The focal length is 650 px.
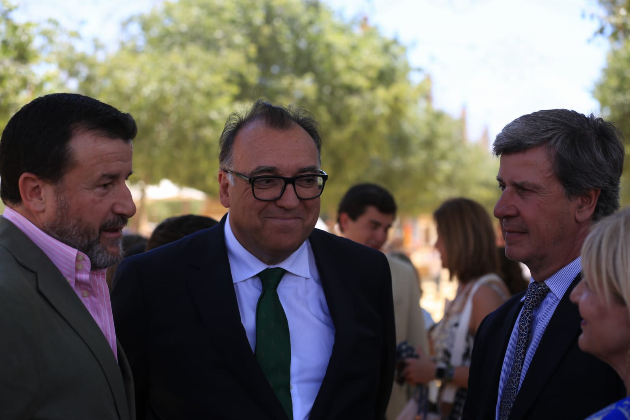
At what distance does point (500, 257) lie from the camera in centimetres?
518

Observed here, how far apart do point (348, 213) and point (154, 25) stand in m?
13.7

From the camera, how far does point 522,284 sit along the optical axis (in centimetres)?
525

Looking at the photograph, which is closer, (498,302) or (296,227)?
(296,227)

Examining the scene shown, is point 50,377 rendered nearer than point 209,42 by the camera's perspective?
Yes

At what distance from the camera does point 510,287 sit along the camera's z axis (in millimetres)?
5211

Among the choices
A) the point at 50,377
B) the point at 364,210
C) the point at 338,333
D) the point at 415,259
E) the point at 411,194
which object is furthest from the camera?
the point at 415,259

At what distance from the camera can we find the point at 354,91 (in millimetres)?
18672

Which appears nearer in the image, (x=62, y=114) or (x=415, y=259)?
(x=62, y=114)

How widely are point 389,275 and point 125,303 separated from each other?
1.25m

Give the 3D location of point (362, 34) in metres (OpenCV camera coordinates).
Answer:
(1.41, -5.22, 19.28)

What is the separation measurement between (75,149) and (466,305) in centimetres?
307

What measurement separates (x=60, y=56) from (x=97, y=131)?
13474 mm

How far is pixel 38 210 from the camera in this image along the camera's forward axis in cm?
203

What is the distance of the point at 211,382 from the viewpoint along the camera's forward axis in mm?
2576

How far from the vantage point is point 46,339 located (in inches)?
72.6

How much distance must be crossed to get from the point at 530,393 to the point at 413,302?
9.97ft

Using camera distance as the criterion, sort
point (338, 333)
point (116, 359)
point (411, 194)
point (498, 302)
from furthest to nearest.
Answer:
point (411, 194) → point (498, 302) → point (338, 333) → point (116, 359)

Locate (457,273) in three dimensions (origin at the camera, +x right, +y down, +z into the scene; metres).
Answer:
(1.02, 0.45, 4.63)

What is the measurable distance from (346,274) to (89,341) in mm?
1346

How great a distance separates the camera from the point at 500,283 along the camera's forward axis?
4.41m

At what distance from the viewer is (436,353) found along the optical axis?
4.55 meters

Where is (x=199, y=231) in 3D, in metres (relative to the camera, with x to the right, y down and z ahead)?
(-0.55, 0.10, 3.07)
